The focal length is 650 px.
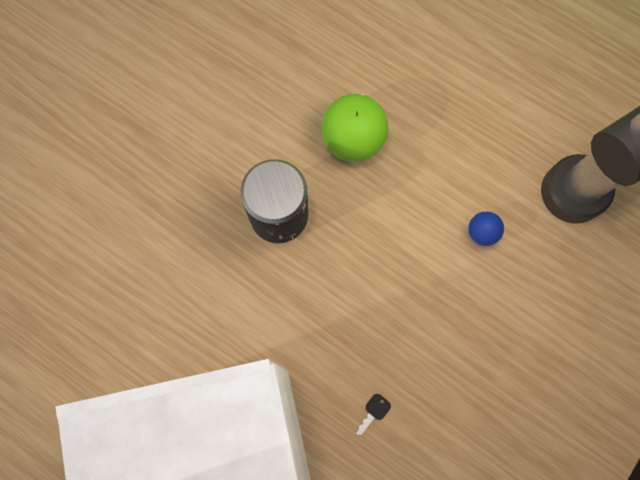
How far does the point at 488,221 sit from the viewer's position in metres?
0.775

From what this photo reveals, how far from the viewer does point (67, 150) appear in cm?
83.5

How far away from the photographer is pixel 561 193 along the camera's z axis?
792 millimetres

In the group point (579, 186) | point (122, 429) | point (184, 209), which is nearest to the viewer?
point (122, 429)

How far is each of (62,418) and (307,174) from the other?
44.4cm

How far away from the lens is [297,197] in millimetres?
710

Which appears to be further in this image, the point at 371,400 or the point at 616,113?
the point at 616,113

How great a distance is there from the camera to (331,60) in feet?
2.842

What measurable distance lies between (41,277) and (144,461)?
1.313 feet

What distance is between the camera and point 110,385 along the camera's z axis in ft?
2.530

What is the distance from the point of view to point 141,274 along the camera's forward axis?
0.801 metres

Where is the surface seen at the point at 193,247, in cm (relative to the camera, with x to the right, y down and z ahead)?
(-15.8, 0.9, 80.9)

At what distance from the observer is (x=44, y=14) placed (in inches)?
34.55

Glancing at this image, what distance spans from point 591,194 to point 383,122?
0.257 meters

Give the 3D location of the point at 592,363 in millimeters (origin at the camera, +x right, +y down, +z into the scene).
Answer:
(329, 149, 782)

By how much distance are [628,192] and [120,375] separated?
2.209 feet

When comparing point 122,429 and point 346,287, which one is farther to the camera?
point 346,287
